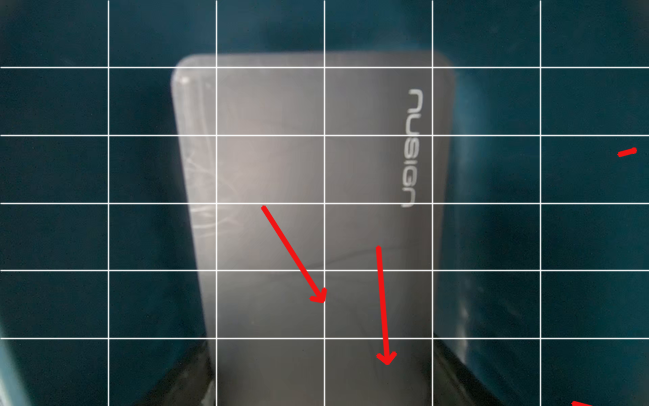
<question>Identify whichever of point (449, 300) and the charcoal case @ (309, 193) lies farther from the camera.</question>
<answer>point (449, 300)</answer>
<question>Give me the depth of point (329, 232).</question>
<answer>61 millimeters</answer>
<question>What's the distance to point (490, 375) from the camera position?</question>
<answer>105 millimeters</answer>
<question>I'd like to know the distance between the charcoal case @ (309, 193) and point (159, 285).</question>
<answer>87 millimeters</answer>
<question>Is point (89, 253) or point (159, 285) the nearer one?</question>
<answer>point (89, 253)</answer>
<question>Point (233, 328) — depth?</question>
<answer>67 millimeters</answer>
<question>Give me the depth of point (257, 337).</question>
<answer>68 millimeters</answer>
